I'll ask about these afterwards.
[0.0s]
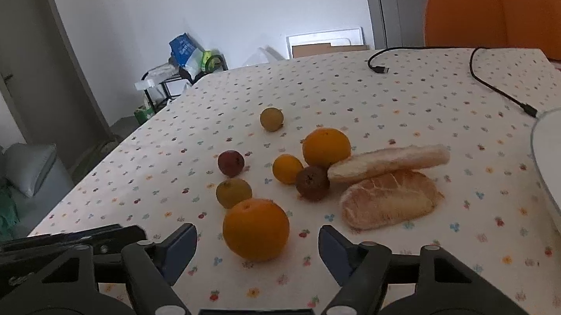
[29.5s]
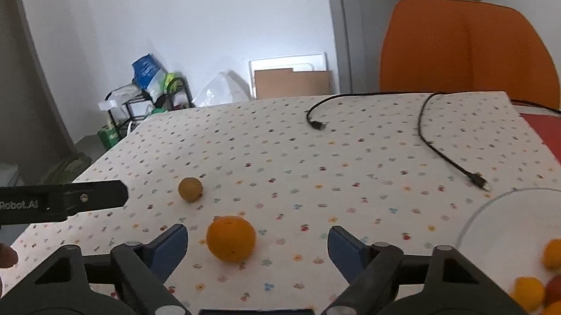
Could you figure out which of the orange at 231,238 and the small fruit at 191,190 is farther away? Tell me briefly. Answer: The small fruit, I'd say.
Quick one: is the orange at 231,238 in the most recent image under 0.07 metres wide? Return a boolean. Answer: true
